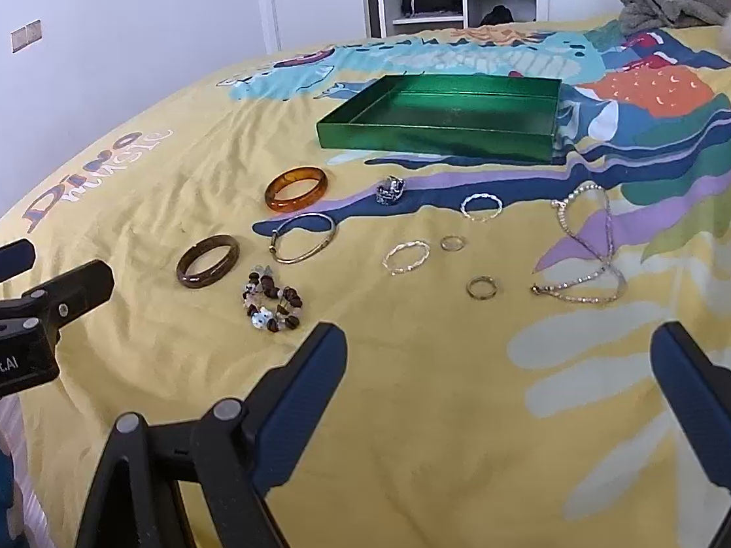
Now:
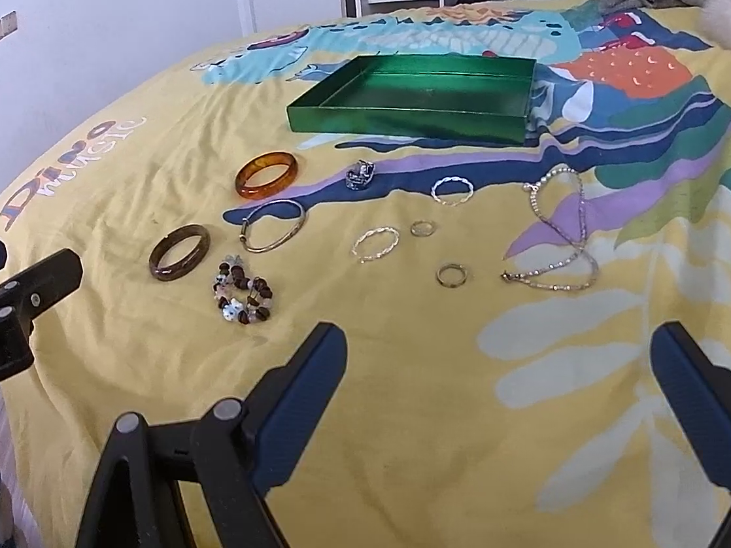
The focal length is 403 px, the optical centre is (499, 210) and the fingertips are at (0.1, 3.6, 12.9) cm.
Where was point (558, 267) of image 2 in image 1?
[586, 280]
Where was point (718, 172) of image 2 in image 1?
out of view
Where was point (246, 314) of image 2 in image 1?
[275, 323]
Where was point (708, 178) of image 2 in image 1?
out of view
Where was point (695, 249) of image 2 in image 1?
[719, 263]
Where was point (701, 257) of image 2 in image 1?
[726, 270]
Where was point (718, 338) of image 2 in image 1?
out of view
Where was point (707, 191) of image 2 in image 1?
[730, 206]
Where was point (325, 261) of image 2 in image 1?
[356, 273]
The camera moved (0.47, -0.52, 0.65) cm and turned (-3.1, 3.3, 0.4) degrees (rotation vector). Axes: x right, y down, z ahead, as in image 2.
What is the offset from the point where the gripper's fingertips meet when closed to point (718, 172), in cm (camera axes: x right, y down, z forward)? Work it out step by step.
In image 1: out of view, so can't triangulate
Estimated depth ≈ 30.4 cm
Right of the camera ≈ 18.6 cm
Down from the camera ≈ -3.2 cm
Offset = (right, down, depth) - fingertips = (18.6, -3.2, 30.4) - (0.1, 3.6, 12.9) = (18.5, -6.8, 17.5) cm
Would the fingertips close on that exact spot? no
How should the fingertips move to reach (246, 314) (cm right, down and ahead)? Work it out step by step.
In image 1: (275, 323)
Lens distortion: too large to triangulate
Estimated depth ≈ 24.6 cm
Right of the camera ≈ -18.6 cm
Down from the camera ≈ 7.7 cm
Offset = (right, down, depth) - fingertips = (-18.6, 7.7, 24.6) - (0.1, 3.6, 12.9) = (-18.7, 4.1, 11.7) cm
Would the fingertips close on that exact spot? no
